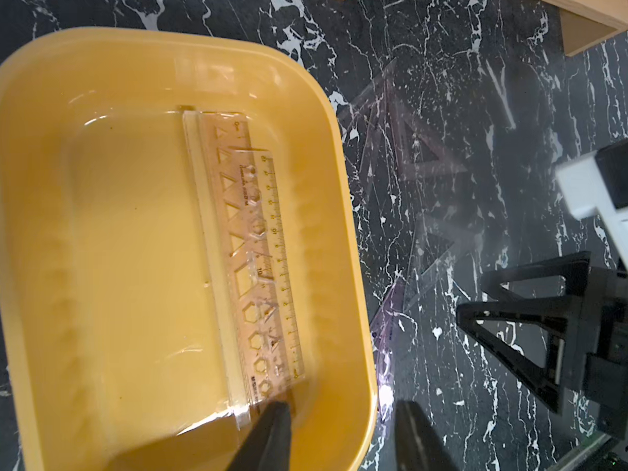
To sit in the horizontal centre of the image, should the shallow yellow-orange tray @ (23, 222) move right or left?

Right.

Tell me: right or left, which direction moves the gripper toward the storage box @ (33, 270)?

Left.

